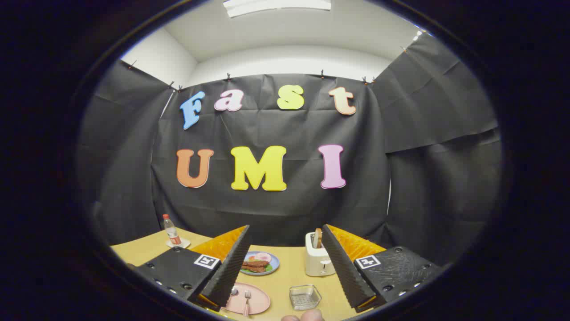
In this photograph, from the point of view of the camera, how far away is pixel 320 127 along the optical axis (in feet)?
2.905

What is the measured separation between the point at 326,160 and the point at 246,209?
0.588 meters

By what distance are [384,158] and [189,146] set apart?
4.426ft

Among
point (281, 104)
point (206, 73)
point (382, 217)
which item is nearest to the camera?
point (382, 217)

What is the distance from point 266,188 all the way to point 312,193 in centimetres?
27.0

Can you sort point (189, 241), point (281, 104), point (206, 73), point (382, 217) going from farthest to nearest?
point (206, 73) > point (281, 104) > point (382, 217) > point (189, 241)

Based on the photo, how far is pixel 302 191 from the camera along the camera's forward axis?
814 mm

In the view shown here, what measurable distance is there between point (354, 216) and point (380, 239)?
316mm

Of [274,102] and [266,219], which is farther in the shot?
[274,102]

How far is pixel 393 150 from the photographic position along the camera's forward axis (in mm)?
697

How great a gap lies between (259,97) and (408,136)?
1.024 metres

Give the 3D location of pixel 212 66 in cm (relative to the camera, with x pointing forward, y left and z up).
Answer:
(114.1, 92.3, 132.0)

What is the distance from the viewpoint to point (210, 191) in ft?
2.635

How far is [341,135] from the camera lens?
86.6cm

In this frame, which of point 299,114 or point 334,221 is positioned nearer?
point 334,221

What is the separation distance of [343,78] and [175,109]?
151.0 centimetres

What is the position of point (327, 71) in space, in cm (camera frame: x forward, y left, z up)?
(100.6, -35.1, 94.3)

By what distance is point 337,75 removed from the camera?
3.233 feet

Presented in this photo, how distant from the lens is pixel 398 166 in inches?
27.05

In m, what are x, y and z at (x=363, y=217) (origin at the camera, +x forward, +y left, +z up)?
(0.759, -0.470, -0.402)

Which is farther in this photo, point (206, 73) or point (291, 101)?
point (206, 73)

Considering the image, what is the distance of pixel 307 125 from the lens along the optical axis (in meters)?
0.898

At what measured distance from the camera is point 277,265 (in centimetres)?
44.0
